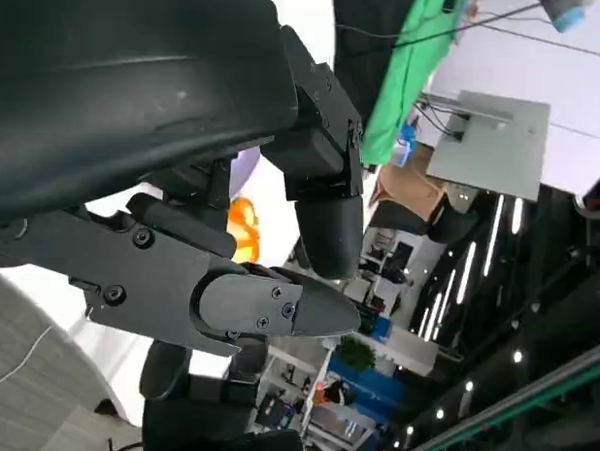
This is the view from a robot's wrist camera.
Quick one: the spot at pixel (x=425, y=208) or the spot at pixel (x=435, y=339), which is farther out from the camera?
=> spot at pixel (x=435, y=339)
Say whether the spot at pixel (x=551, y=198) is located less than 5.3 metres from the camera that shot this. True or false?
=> true
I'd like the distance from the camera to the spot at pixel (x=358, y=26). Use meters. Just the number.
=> 0.76
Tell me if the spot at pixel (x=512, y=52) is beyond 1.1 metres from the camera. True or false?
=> true
